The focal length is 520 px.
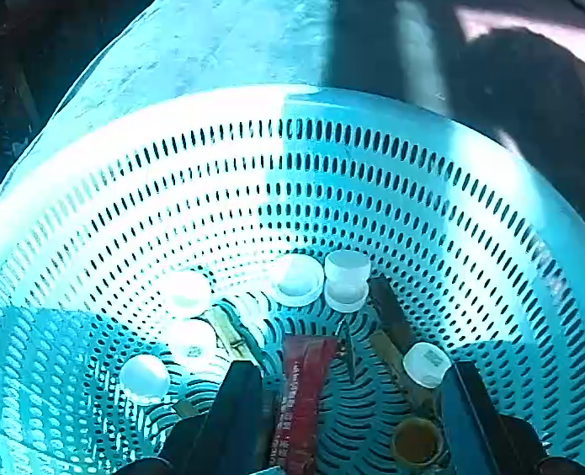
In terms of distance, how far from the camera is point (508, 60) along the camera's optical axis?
59.5cm

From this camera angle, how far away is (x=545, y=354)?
25.1cm

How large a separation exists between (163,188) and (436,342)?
0.21 metres

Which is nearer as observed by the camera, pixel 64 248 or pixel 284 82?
pixel 64 248

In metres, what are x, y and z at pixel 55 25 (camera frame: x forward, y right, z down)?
(1.139, -0.618, -0.533)

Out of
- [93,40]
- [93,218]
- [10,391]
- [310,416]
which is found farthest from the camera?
[93,40]

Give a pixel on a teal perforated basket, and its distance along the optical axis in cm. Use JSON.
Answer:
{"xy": [148, 200], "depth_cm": 33.7}

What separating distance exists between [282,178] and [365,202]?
0.06 metres

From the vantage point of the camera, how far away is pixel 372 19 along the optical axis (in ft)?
2.14

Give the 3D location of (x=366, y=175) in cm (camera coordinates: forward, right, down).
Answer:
(34.8, 5.0, -4.2)

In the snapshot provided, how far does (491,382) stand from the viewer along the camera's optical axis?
291 millimetres

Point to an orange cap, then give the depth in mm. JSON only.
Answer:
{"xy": [417, 440], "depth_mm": 272}

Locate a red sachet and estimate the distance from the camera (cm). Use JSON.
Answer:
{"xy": [300, 418], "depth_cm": 27.8}

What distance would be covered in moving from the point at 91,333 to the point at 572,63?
0.66m

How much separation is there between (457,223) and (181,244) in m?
0.19

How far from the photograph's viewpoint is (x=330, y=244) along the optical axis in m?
0.37

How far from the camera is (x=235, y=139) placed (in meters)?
0.35

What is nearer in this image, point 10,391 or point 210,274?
point 10,391

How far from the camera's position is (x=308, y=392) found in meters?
0.29

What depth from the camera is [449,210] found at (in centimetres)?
32.1
